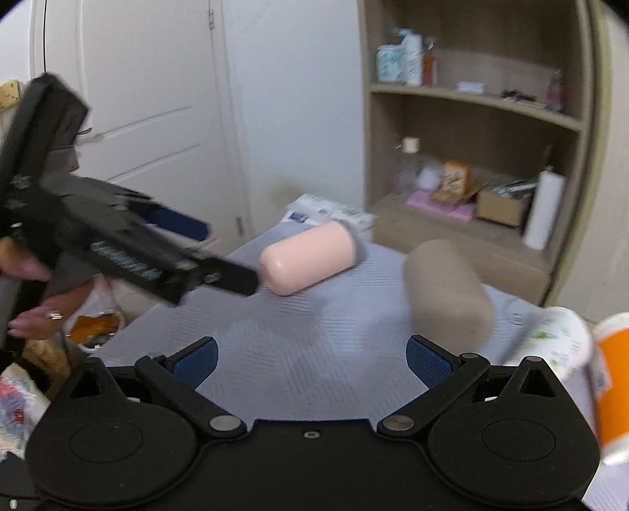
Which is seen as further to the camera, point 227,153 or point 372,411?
point 227,153

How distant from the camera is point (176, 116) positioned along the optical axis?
3.345ft

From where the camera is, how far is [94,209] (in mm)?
119

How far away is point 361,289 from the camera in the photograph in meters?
0.336

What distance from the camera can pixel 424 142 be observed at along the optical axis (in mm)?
774

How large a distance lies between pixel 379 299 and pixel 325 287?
0.213 feet

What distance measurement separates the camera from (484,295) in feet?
0.714

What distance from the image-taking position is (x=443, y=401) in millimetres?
63

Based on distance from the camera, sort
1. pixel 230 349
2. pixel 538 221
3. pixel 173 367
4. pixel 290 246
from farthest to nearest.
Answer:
1. pixel 538 221
2. pixel 290 246
3. pixel 230 349
4. pixel 173 367

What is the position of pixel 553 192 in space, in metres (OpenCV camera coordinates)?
(0.511, -0.171, 0.434)

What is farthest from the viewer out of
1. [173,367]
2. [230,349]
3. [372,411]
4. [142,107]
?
[142,107]

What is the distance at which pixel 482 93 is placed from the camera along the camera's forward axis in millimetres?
470

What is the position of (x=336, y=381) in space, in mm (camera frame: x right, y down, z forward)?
(25, 91, 237)

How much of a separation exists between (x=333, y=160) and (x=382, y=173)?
1.607 feet

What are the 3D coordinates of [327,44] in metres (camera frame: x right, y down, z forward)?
(0.077, -0.867, 0.861)

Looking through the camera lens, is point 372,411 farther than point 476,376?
Yes

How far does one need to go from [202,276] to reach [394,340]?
19.3 cm

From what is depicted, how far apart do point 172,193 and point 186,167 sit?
0.127m

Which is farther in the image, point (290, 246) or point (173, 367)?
point (290, 246)

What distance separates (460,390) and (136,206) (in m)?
0.223

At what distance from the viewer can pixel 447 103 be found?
663 mm

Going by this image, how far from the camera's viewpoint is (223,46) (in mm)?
1016

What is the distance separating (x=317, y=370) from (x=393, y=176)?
0.632 m
